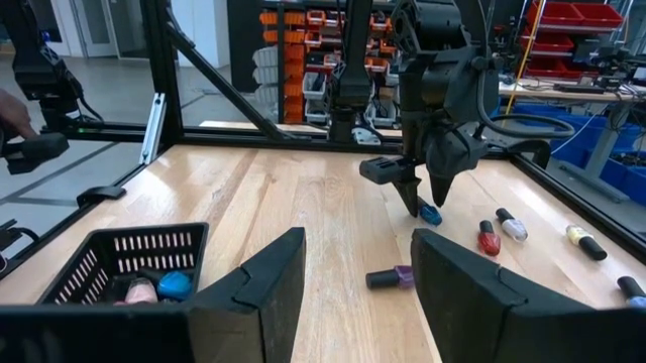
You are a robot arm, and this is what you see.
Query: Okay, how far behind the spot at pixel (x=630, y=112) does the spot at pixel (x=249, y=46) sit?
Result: Around 0.93 m, I think.
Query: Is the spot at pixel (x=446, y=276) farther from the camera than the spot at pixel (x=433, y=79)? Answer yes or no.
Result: no
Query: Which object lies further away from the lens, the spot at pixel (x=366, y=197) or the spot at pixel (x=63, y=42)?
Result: The spot at pixel (x=63, y=42) is the more distant one.
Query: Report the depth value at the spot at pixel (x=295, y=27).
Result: The spot at pixel (x=295, y=27) sits about 2.51 m away.
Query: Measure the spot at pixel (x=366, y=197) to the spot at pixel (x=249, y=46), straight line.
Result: It's about 3.40 m.
